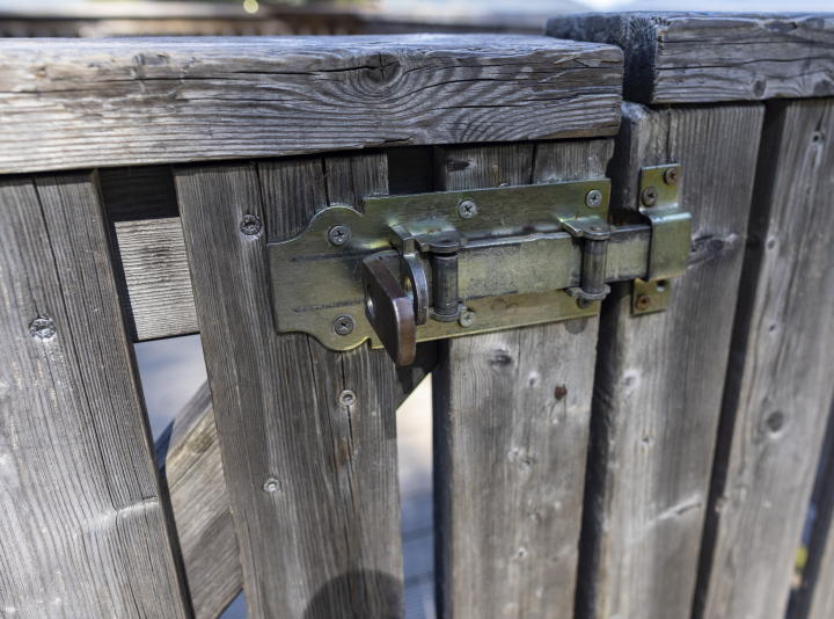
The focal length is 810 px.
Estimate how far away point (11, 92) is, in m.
0.356
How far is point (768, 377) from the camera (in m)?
0.571
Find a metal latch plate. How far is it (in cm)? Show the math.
Location: (495, 307)
Edge pixels: (272, 283), (644, 245)
Size in the image = sqrt((644 - 272)^2 + (283 - 245)^2) = 374 px
Physical size: about 20.1 cm
Distance = focal length * physical size / size in the image = 810 * 20.1 / 374 = 43.5 cm
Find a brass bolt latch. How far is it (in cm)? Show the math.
Location: (476, 260)
Edge pixels: (275, 291), (688, 232)
Size in the image = sqrt((688 - 275)^2 + (291 - 232)^2) = 417 px
Physical size: about 22.5 cm
Distance = focal length * physical size / size in the image = 810 * 22.5 / 417 = 43.7 cm
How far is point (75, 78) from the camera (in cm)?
36.2
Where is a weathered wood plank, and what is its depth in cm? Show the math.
Location: (148, 249)
Edge pixels: (132, 168), (167, 335)
Size in the image = sqrt((167 - 132)^2 + (335 - 168)^2) = 171 px
Physical size: about 8.7 cm
Distance = focal length * physical size / size in the image = 810 * 8.7 / 171 = 41.2 cm
